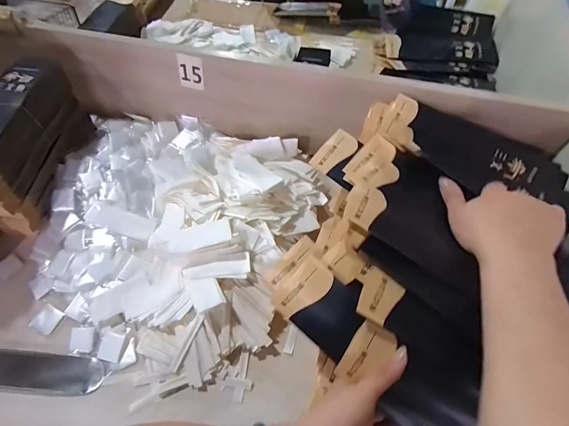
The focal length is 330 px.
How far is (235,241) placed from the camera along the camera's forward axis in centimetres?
51.5

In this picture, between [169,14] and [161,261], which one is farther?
[169,14]

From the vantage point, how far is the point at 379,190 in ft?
1.289

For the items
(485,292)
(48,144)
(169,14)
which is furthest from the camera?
(169,14)

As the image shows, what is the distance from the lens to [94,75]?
2.166 ft

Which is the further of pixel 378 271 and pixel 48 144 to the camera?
pixel 48 144

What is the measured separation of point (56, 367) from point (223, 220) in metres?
0.335

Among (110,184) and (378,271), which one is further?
(110,184)

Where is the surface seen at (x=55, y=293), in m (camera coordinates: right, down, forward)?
(-0.391, 0.138, 0.525)

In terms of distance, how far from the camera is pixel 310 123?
0.682 m

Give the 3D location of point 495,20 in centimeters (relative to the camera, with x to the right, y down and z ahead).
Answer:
(54.4, -50.2, 90.8)

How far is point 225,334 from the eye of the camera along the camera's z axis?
0.487 m

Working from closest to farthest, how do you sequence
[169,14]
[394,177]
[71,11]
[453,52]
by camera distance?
1. [394,177]
2. [71,11]
3. [453,52]
4. [169,14]

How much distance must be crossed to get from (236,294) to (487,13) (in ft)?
3.204

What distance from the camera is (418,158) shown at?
17.48 inches

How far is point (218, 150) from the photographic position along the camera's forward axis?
0.687 metres

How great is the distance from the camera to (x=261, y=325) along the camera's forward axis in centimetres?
50.0

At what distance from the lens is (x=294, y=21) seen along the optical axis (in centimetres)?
99.2

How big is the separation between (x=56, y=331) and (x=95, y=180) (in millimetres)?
270

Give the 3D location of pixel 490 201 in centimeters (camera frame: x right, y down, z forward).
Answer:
(22.6, -1.3, 38.7)

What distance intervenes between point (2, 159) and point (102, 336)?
12.77 inches

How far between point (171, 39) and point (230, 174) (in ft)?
1.728

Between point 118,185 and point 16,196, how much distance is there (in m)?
0.159
